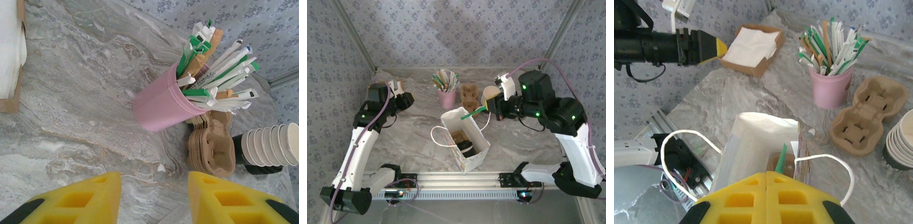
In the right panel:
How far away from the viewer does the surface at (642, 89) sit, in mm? approx. 704mm
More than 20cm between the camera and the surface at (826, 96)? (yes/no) yes
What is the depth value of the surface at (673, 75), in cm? approx. 76.5cm
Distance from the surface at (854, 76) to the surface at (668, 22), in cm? approx. 67.4cm
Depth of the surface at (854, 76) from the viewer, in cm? approx. 58.5cm
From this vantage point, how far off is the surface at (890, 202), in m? approx. 0.407m
